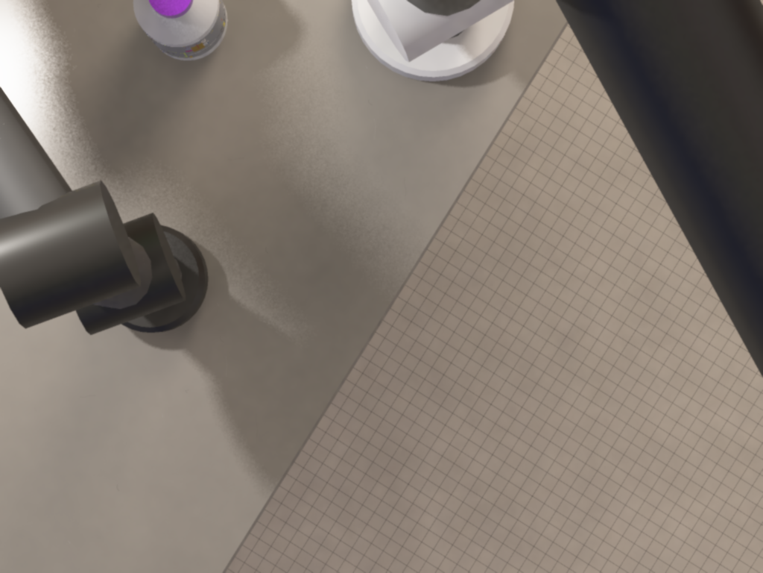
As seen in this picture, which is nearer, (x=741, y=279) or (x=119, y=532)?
(x=741, y=279)

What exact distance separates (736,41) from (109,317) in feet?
2.044

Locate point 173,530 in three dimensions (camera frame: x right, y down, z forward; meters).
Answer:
(-0.154, 0.180, 1.502)

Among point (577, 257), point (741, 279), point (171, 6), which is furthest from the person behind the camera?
point (577, 257)

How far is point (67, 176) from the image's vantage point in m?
1.505

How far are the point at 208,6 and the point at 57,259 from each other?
403mm

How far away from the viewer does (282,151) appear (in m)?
1.506

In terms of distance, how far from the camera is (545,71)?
2207 millimetres

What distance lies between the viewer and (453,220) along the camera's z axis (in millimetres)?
2205

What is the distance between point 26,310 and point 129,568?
1.576 ft

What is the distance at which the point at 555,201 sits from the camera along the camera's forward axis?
2.205 meters

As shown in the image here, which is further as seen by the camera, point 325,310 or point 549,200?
point 549,200

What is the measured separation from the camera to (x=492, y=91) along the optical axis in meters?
1.506

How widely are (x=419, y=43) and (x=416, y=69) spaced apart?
13.9cm

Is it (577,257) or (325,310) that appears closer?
(325,310)

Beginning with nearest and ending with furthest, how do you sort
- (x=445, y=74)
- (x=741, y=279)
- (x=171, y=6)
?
(x=741, y=279) → (x=171, y=6) → (x=445, y=74)

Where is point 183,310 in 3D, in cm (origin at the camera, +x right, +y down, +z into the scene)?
(-14.3, 1.8, 146.9)

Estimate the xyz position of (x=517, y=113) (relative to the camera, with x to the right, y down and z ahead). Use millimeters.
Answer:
(148, -188, 2206)

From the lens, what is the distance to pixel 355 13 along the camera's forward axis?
1.474 metres

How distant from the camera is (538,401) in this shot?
7.224 ft

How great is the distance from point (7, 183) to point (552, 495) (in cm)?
122.1

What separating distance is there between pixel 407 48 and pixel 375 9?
0.057 meters

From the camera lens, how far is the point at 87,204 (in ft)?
3.473
